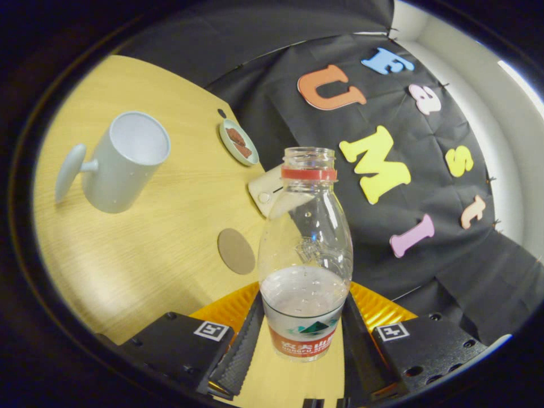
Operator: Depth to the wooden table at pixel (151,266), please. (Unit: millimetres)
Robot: About 184 mm.
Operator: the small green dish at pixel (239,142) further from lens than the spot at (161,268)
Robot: yes
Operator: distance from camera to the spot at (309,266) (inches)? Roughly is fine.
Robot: The depth is 4 in.
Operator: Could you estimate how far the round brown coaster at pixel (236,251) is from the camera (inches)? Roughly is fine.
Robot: That's 13 in.
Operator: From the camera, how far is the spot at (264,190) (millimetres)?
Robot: The spot at (264,190) sits about 489 mm away.
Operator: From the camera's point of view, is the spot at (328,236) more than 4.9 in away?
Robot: no
